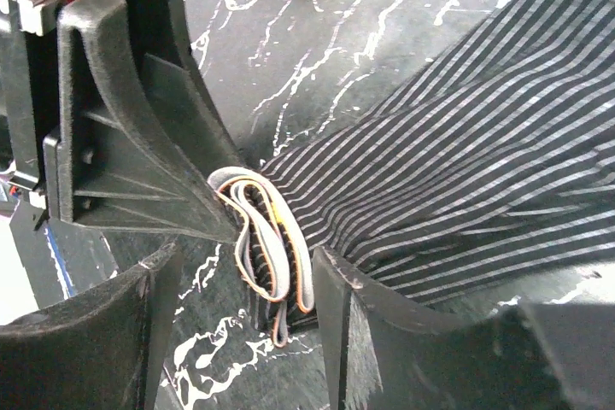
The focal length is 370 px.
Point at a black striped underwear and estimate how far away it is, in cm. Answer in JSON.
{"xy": [461, 192], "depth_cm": 14.8}
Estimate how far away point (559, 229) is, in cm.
13.5
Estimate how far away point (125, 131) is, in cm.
13.4
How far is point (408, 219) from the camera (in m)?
0.160
